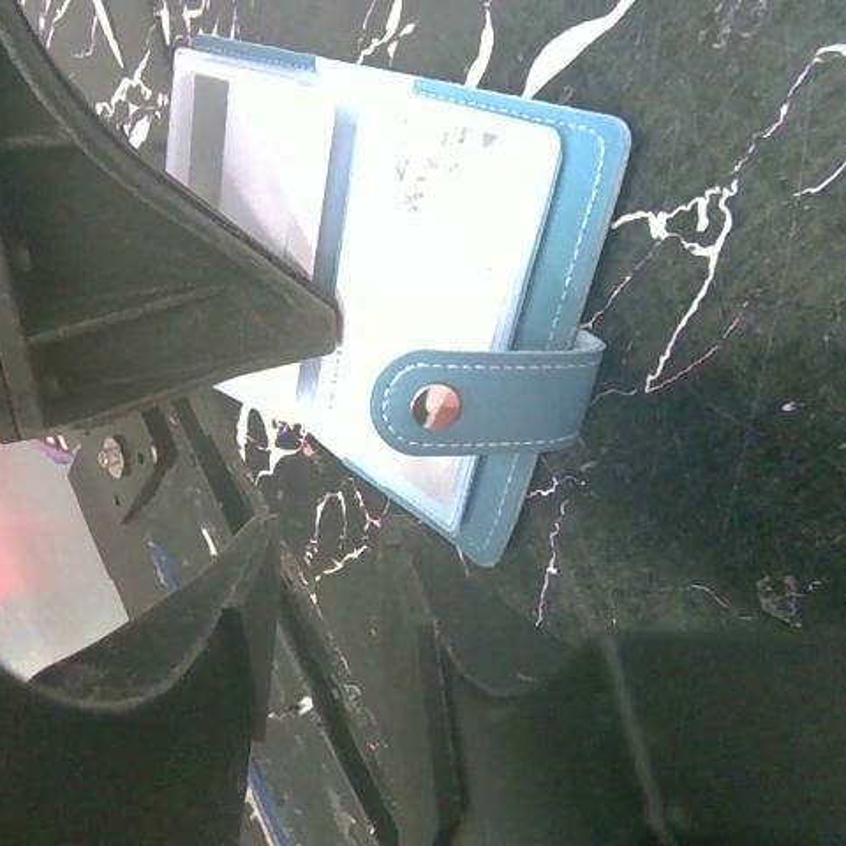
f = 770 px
1. Is the gripper's aim off the wallet at x=422, y=185 by no more than 2.5 cm? Reply YES or NO.
NO
2. Tell me the sideways offset of the card holder at x=520, y=386 relative to the end effector. (Unit: cm) Tell me briefly.
Just about 4 cm to the right.
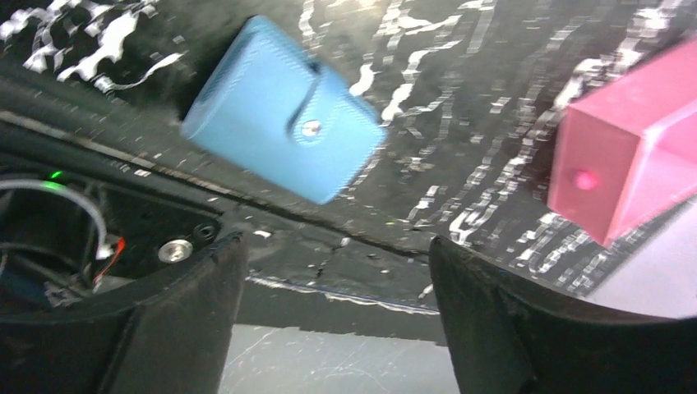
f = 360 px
3. Is the gripper's aim off the card holder at x=277, y=116 by no more than 2 cm? Reply YES or NO.
NO
